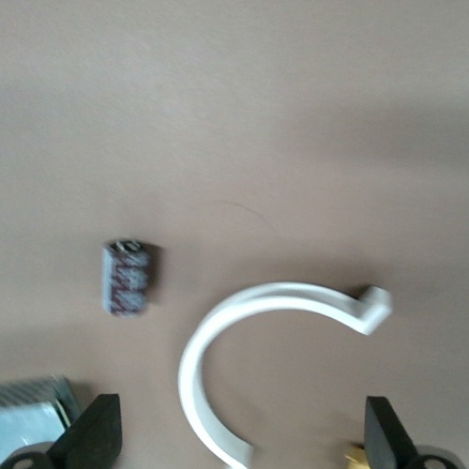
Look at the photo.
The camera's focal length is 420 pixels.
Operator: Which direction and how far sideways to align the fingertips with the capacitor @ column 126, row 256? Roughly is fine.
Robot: left by 83 mm
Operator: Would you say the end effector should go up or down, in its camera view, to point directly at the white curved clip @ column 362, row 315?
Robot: up
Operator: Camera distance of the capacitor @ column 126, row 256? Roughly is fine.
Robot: 272 mm
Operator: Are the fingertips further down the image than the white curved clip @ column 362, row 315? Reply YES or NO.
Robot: YES
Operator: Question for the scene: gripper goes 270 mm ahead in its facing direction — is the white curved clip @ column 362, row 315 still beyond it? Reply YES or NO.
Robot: NO
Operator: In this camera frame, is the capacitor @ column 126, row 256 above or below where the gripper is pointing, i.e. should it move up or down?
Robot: up
